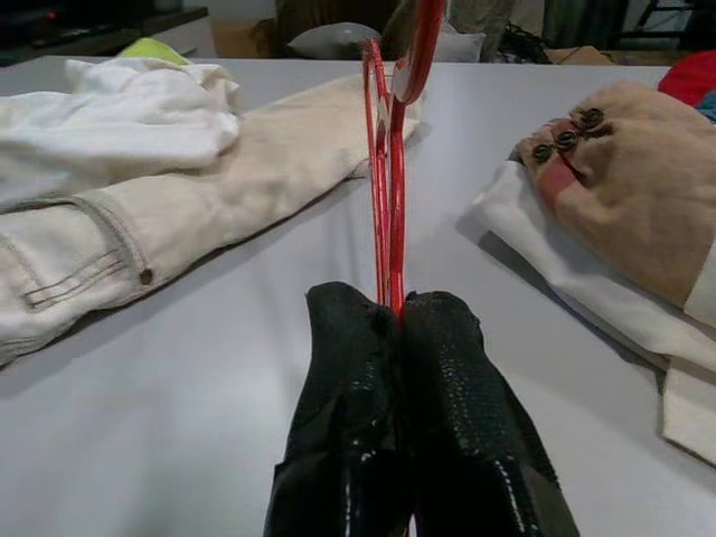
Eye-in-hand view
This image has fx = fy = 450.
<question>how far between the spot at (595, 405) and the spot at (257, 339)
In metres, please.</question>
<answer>Approximately 0.160 metres</answer>
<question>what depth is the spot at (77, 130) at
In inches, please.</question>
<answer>Approximately 10.2 inches</answer>
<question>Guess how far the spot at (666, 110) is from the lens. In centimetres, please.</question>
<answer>Approximately 21.2 centimetres</answer>
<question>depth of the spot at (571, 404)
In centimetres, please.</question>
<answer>Approximately 19.6 centimetres</answer>
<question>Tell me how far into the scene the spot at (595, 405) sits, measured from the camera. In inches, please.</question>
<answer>Approximately 7.7 inches</answer>
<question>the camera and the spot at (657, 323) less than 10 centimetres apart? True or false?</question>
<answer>False</answer>
